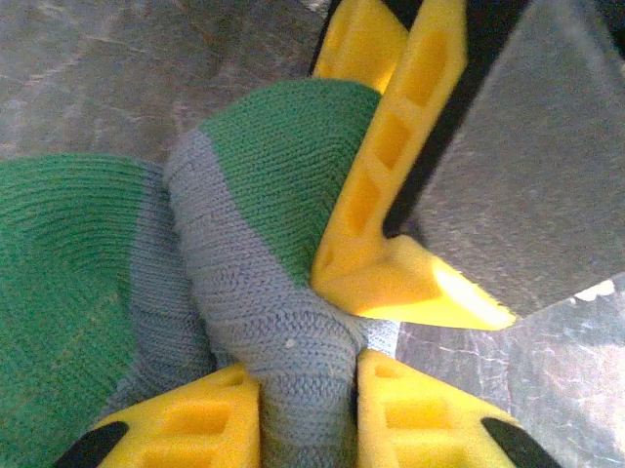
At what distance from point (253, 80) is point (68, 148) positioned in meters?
0.065

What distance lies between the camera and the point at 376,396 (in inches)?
2.75

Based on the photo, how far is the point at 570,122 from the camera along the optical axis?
0.155 ft

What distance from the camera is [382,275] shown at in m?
0.062

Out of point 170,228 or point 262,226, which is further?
point 170,228

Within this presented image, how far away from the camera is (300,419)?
7.1 centimetres

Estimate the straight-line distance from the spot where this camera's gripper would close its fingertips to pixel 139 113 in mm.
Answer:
89

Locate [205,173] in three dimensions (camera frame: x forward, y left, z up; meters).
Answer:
(0.081, 0.022, 0.013)

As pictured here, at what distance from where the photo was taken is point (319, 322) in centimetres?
7.6

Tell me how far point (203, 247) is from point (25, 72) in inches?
2.78

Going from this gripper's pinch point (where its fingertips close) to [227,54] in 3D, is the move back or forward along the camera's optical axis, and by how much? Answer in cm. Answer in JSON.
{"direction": "forward", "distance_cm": 4.0}

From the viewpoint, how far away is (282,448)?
7.1cm

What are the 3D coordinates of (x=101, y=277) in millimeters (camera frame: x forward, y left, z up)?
(94, 51, -11)

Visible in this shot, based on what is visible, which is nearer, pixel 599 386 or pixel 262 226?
pixel 262 226

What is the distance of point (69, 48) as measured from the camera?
10.6 cm

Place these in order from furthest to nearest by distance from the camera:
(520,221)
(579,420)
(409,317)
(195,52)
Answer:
(579,420)
(195,52)
(409,317)
(520,221)

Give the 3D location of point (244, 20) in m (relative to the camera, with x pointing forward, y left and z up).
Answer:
(0.141, 0.023, 0.079)

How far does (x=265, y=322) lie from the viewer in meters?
0.076

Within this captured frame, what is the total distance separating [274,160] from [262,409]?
4.9 centimetres

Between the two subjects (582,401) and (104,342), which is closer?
(104,342)

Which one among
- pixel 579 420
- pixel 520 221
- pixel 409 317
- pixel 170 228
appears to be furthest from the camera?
pixel 579 420

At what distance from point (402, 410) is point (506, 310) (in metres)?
0.026

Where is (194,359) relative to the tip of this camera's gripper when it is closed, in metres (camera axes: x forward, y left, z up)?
(0.003, 0.030, 0.003)

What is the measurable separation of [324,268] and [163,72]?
0.088 metres

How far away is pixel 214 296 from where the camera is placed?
3.16 inches

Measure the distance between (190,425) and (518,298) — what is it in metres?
0.063

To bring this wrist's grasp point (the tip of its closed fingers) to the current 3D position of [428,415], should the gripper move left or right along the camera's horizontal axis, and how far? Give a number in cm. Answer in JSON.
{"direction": "right", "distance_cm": 2.1}
